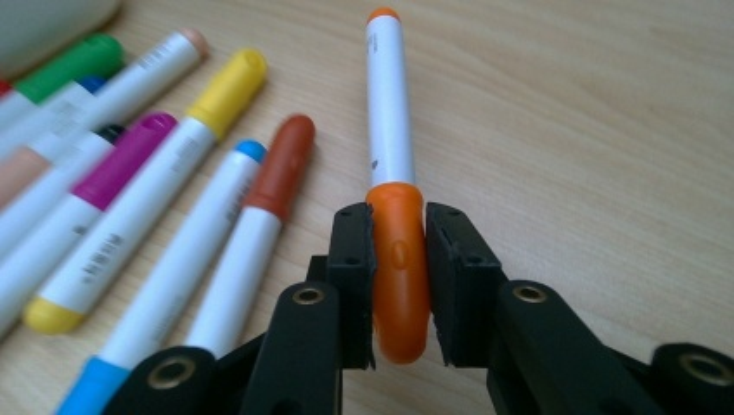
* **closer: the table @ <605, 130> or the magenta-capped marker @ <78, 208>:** magenta-capped marker
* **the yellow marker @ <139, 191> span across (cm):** 1.5
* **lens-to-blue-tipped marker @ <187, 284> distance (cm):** 12.6
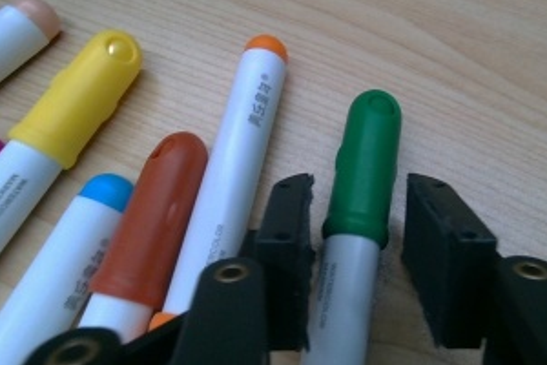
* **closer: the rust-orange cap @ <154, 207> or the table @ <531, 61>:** rust-orange cap
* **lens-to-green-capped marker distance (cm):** 10.0
